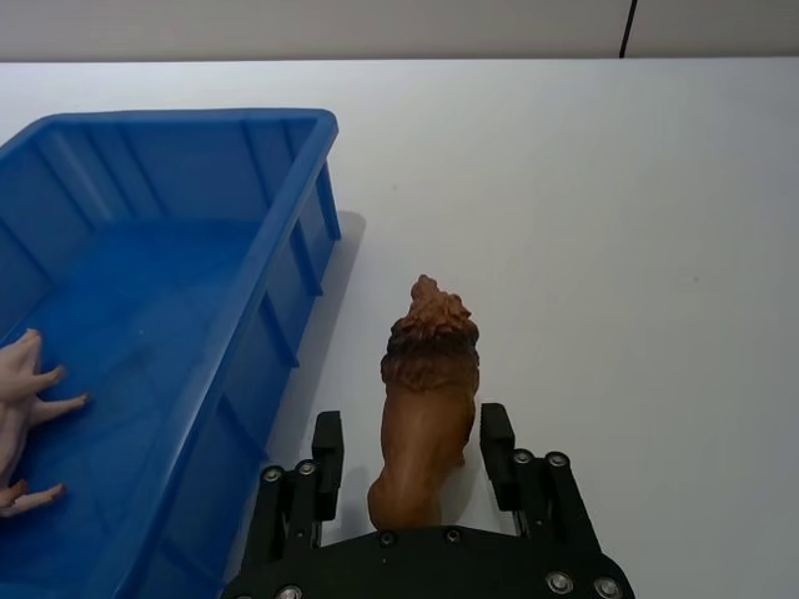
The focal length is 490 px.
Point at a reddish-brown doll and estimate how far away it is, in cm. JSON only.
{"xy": [427, 399], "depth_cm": 15.7}
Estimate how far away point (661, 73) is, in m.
0.411
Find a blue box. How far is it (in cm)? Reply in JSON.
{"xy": [269, 338], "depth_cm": 20.4}
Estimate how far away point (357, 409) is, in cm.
22.2
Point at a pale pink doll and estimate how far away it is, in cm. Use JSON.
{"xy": [25, 399], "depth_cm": 20.6}
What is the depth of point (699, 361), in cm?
22.6
